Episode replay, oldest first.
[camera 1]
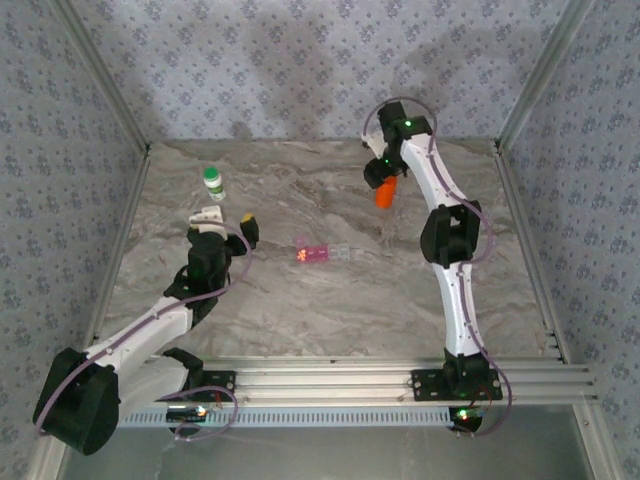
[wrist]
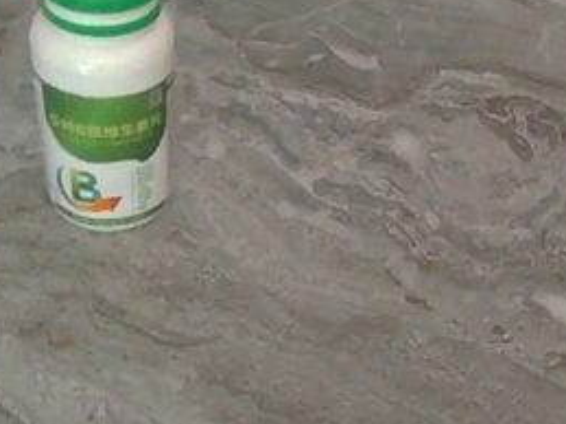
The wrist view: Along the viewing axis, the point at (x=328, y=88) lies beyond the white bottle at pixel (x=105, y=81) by 13 cm.
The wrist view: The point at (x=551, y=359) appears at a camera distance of 33 cm.
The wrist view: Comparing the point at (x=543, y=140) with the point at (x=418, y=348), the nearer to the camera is the point at (x=418, y=348).
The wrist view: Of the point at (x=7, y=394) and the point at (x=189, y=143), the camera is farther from the point at (x=189, y=143).
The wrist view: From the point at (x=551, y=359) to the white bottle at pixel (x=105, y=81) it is 19 cm.
